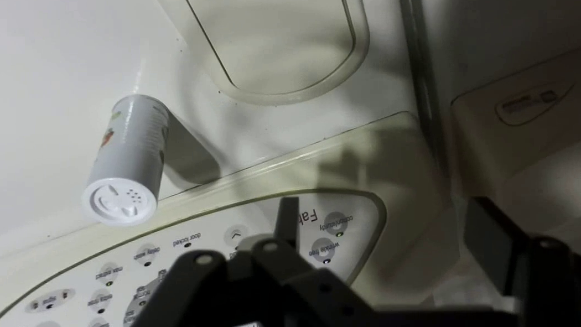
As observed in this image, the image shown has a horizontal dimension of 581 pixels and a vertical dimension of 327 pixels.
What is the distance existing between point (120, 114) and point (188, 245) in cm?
11.8

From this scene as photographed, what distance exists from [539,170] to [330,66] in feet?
0.56

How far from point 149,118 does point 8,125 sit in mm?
108

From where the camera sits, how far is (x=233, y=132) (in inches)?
12.81

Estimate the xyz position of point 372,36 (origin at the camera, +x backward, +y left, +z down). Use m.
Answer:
(-0.288, -0.059, -0.091)

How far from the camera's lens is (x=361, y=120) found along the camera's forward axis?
13.08 inches

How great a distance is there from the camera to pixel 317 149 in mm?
338

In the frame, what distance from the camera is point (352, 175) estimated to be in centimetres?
32.1

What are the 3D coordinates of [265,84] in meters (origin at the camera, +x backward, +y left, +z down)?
(-0.299, 0.018, -0.057)

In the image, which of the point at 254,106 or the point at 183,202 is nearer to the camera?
the point at 254,106

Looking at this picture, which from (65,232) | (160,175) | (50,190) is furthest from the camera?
(65,232)

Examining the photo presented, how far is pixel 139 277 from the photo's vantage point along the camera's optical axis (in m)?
0.33

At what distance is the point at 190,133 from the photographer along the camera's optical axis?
1.053 ft

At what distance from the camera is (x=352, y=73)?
304mm

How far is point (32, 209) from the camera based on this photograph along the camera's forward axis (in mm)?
350

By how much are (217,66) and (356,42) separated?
0.10m

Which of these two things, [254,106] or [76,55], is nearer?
[76,55]
